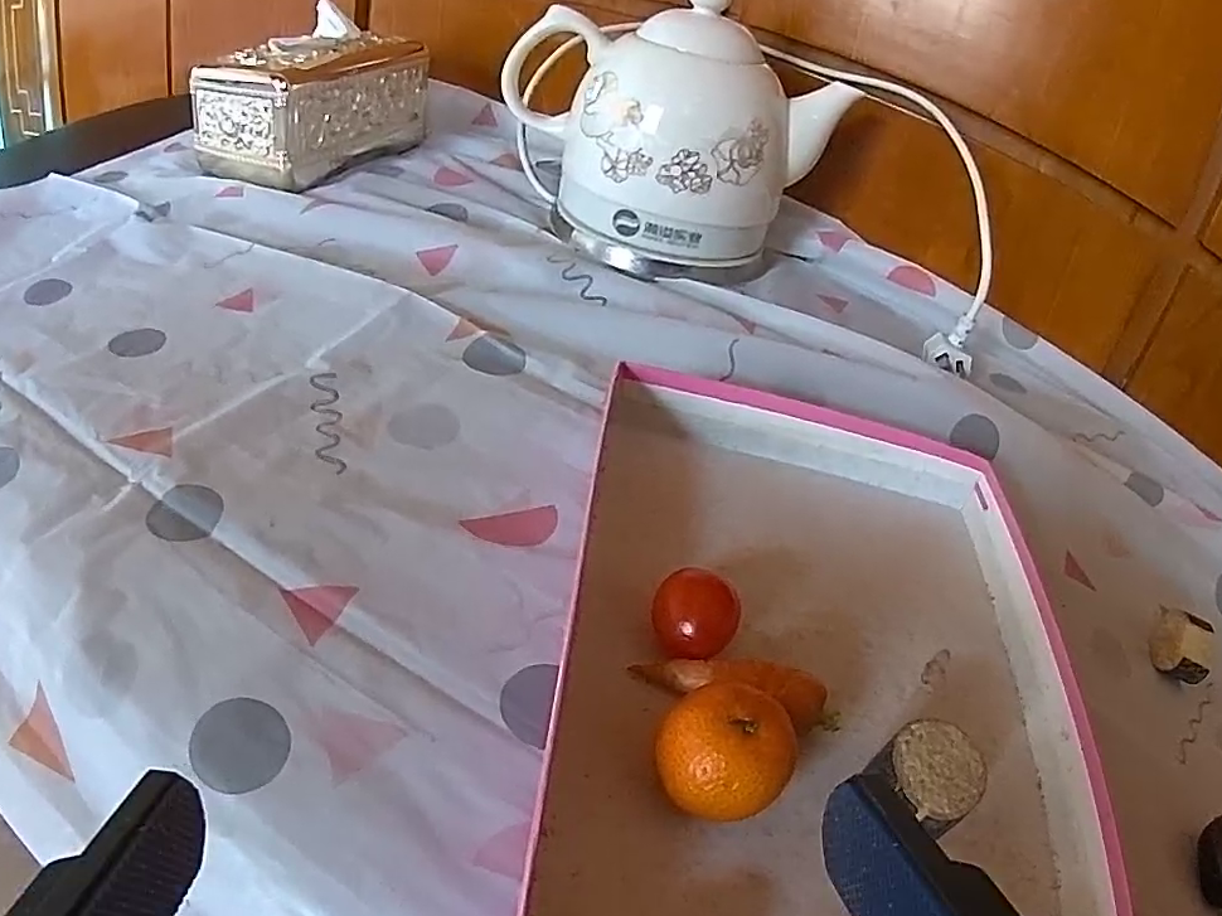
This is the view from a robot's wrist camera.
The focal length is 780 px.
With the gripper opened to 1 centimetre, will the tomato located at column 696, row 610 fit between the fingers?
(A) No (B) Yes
A
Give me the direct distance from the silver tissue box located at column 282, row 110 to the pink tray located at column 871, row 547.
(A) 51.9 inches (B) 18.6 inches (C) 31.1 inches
B
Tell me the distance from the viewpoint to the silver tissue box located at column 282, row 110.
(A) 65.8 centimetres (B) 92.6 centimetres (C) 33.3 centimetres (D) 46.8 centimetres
D
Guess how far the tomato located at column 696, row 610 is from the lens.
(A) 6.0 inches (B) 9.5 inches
B
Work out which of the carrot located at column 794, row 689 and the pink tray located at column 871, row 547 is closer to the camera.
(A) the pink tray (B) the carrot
B
